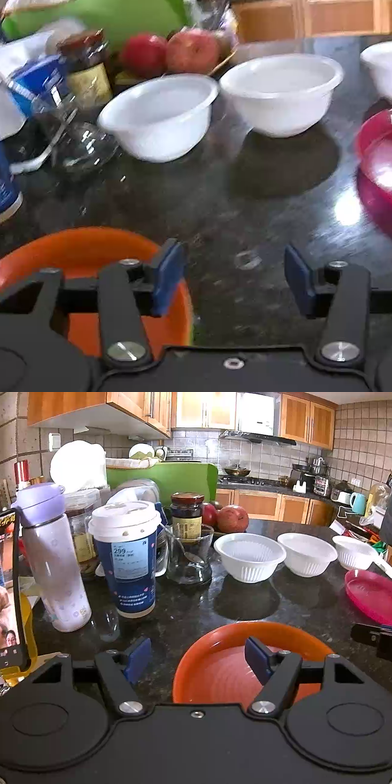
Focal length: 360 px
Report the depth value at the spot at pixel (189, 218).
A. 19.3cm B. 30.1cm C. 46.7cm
B
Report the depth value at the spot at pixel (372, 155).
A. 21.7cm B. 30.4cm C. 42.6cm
B
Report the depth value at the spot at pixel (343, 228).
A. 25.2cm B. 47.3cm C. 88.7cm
A
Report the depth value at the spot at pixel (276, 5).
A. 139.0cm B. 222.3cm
B
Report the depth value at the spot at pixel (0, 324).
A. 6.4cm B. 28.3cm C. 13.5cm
A
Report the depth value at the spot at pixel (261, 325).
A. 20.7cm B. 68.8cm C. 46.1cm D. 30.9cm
A
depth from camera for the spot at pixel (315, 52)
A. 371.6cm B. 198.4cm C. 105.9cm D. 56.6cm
D
